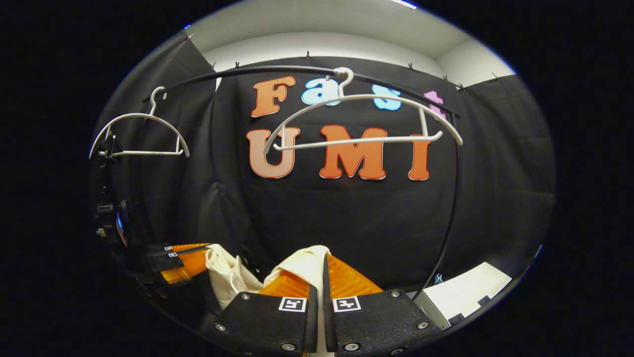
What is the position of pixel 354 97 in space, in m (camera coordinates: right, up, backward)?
(0.069, 0.178, -0.250)

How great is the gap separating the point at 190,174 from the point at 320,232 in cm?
82.6

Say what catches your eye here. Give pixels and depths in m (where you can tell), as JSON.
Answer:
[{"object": "black rail", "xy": [277, 69], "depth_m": 0.237}, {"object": "garment", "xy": [301, 260]}]

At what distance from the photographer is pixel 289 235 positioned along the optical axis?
0.822m

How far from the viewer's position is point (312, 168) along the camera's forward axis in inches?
31.31

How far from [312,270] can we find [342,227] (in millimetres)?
728

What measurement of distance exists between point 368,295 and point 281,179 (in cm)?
78.3

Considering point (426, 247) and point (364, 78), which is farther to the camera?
point (426, 247)

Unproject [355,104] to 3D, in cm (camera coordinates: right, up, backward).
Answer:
(21.7, 50.7, -79.7)

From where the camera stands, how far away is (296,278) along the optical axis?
0.320 feet

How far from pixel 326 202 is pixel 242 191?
0.493 metres

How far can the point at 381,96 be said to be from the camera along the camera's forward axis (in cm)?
22.1

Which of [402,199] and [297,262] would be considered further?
[402,199]

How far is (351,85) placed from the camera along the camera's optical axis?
792 millimetres

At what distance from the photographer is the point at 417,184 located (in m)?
0.775

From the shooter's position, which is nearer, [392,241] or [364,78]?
[364,78]

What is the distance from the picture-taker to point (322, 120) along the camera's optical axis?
80.8cm

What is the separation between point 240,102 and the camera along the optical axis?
2.670 feet
